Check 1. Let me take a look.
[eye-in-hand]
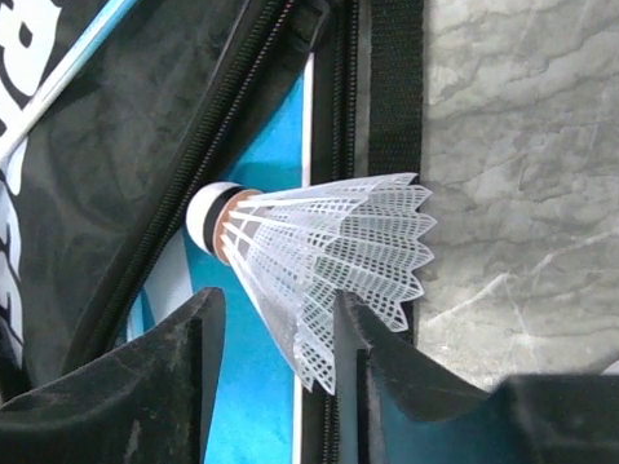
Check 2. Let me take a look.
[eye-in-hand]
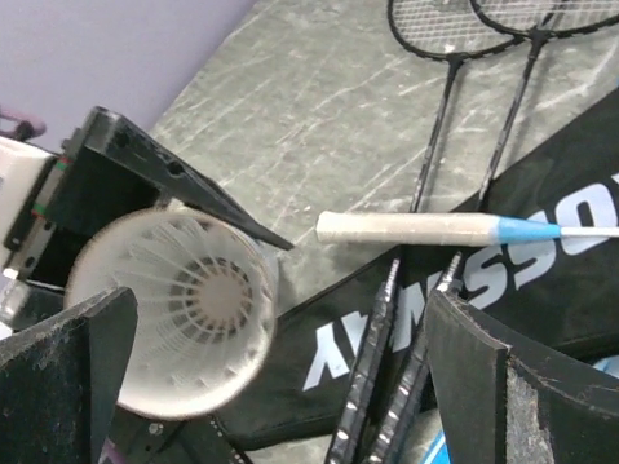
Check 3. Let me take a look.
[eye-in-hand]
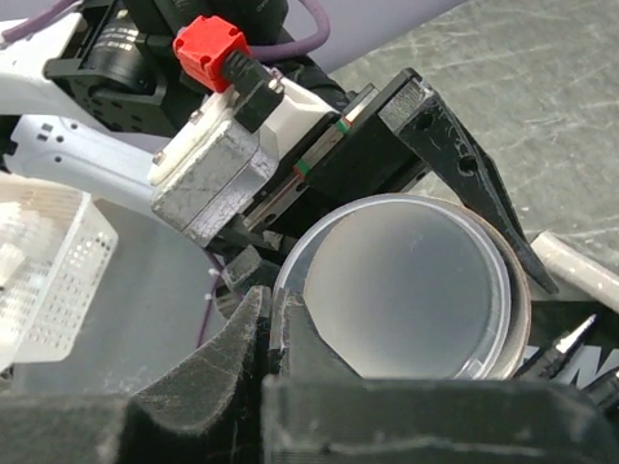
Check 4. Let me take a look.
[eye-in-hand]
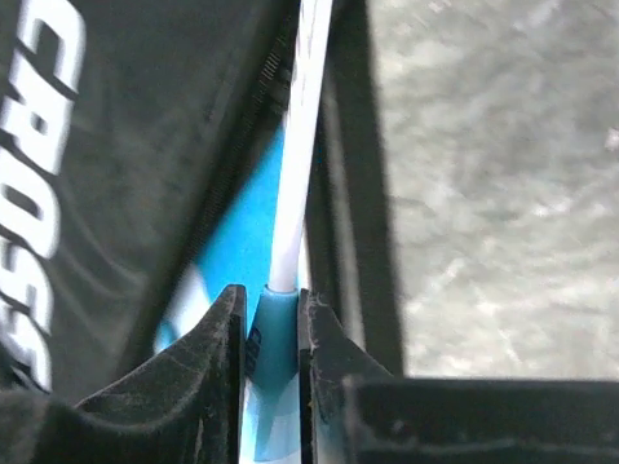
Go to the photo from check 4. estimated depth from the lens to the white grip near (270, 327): 13.4 centimetres
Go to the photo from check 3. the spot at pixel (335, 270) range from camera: 15.4 centimetres
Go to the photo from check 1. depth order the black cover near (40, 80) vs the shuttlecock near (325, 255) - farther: the black cover
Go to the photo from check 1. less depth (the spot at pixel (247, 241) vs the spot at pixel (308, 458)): the spot at pixel (247, 241)
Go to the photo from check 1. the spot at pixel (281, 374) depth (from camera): 20.9 centimetres
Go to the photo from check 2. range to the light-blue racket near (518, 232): 43.0 centimetres
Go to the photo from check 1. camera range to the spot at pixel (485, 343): 18.4 centimetres
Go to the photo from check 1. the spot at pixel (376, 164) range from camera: 19.1 centimetres
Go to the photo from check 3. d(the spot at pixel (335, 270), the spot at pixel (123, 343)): 63.9 centimetres
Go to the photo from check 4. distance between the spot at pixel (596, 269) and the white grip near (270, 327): 14.5 centimetres
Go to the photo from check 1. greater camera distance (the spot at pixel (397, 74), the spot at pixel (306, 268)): the spot at pixel (397, 74)
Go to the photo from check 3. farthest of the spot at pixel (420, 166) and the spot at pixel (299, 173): the spot at pixel (420, 166)
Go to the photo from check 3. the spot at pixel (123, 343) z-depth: 72.7 centimetres
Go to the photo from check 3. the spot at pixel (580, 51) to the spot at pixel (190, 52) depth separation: 42.8 centimetres
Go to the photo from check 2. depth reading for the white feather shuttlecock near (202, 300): 18.7 centimetres
